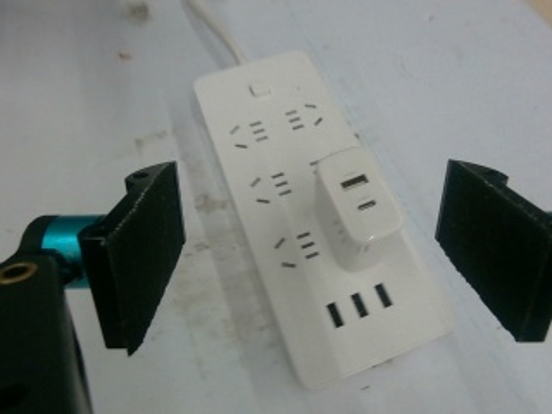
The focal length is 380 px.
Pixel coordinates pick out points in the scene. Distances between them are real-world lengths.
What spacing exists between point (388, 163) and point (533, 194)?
10.0 centimetres

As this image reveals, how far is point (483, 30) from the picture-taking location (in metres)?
0.33

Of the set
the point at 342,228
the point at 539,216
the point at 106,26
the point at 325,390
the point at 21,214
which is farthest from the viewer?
the point at 106,26

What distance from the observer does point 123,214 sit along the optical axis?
0.08 meters

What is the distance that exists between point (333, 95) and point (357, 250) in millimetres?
165

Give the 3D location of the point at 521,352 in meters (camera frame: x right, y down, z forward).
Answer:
(0.140, 0.083, 0.210)

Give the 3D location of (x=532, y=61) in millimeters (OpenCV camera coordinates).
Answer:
(214, -122, 307)

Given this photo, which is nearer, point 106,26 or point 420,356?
point 420,356

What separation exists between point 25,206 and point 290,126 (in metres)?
0.19

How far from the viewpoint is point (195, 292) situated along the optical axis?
230 mm

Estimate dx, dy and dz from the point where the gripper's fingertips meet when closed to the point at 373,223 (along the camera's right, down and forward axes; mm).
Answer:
(32, 1, 50)

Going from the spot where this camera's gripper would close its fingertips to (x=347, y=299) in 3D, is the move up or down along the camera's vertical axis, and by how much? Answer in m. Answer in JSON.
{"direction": "down", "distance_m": 0.042}

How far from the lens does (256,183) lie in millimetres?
229

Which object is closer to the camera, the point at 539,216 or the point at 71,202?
the point at 539,216

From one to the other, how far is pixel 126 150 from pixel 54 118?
0.230 ft

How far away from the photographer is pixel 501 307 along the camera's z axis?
8.8 centimetres

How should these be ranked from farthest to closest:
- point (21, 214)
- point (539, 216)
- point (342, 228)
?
1. point (21, 214)
2. point (342, 228)
3. point (539, 216)

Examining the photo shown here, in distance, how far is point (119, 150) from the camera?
27.7 cm

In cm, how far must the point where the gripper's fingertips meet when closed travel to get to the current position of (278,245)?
10.1

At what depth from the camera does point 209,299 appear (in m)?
0.23

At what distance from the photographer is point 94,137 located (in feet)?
0.93

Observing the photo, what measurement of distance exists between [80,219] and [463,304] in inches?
8.50

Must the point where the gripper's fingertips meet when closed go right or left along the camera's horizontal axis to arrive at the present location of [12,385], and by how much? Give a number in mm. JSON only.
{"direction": "left", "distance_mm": 44}

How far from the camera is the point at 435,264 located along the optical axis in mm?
234

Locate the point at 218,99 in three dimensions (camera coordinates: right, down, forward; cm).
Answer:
(-4.0, -7.4, 25.8)

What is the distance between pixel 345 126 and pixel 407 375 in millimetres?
154

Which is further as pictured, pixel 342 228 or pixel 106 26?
pixel 106 26
